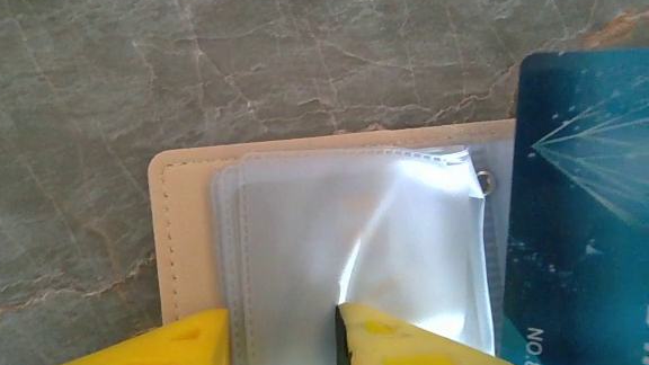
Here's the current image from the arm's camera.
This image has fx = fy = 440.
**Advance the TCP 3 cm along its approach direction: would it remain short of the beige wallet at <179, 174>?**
No

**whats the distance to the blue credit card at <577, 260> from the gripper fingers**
About 58 mm

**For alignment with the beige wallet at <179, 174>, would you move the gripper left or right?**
Left

